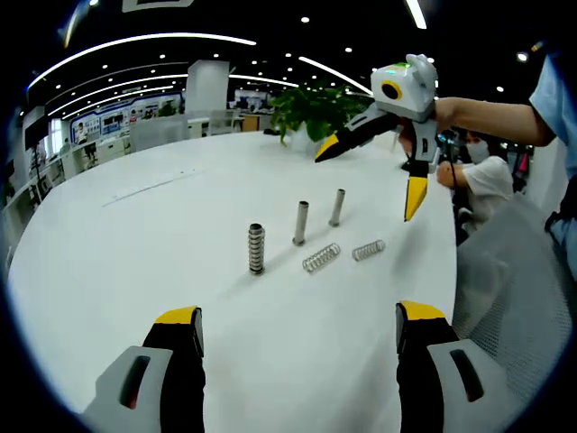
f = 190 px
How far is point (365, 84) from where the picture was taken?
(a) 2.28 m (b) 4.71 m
(b)

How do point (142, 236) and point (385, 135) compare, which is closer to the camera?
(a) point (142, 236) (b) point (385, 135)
(a)

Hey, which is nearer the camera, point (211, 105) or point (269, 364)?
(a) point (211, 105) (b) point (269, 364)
(b)

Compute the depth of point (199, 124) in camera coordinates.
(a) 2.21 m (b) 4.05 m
(a)

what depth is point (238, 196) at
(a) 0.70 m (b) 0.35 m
(b)

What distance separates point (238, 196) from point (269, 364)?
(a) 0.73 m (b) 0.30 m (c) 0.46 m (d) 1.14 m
(b)

